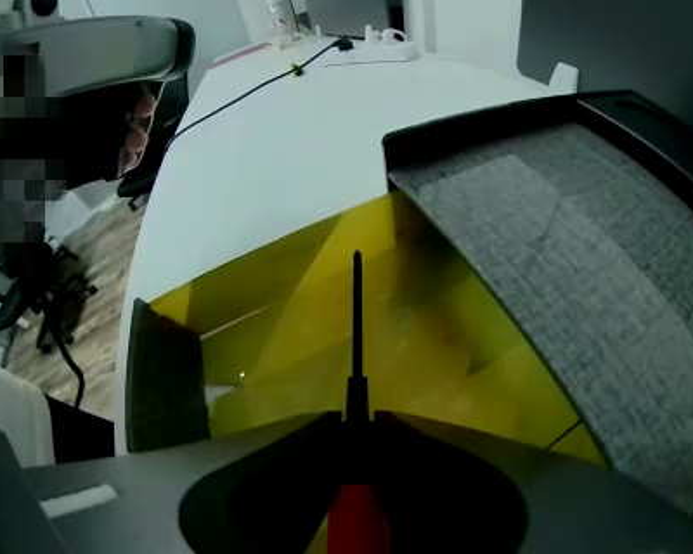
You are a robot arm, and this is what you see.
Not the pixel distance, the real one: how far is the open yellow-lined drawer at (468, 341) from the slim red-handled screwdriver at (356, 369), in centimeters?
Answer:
approx. 6.1 cm
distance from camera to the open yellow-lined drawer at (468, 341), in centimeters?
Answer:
approx. 12.6 cm
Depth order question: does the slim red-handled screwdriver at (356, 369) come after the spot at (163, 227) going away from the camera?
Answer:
no
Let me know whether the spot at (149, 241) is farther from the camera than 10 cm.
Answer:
yes
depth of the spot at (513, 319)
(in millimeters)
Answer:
approx. 73 mm
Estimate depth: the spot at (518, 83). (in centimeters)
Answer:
approx. 31.1 cm
